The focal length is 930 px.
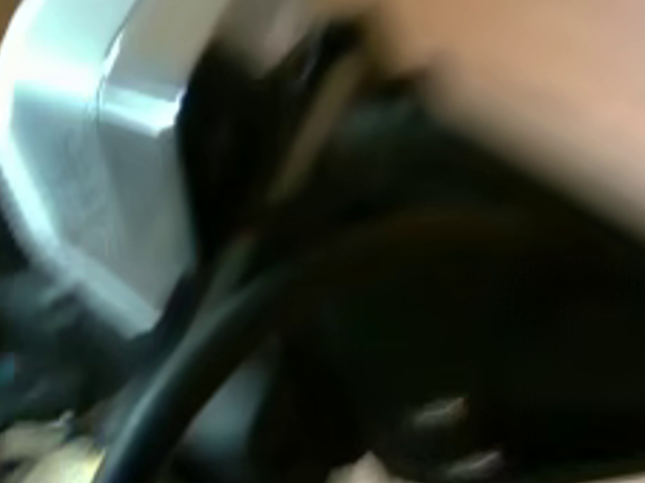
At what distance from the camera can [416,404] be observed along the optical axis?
0.154 m

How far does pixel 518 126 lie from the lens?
536mm

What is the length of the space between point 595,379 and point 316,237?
0.145ft

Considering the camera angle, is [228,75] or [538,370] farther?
[538,370]

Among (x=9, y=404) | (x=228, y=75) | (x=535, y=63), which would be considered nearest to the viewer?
(x=228, y=75)

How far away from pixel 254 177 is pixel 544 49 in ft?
1.352

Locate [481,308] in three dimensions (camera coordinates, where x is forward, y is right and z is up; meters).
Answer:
(0.144, 0.022, -0.010)

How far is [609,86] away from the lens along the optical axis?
49.9 centimetres

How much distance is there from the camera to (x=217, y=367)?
10.0 cm

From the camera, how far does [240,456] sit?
5.48 inches

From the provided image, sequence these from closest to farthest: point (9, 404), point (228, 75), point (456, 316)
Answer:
point (228, 75)
point (456, 316)
point (9, 404)

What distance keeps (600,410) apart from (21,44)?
101 mm

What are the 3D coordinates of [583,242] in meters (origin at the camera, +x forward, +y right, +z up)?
(0.146, 0.036, 0.000)

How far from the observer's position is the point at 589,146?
49.8cm

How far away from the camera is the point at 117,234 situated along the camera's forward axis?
12.9cm

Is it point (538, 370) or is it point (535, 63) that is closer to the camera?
point (538, 370)

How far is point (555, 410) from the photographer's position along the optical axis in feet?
0.504

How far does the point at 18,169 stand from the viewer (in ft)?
0.399

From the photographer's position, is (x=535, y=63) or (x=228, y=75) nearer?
(x=228, y=75)

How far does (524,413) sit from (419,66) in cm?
47.3

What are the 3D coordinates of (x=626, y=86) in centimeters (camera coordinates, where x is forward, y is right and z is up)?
(49.1, 14.2, 7.5)

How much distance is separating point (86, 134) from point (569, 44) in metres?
0.452

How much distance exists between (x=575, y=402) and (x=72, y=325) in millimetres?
93
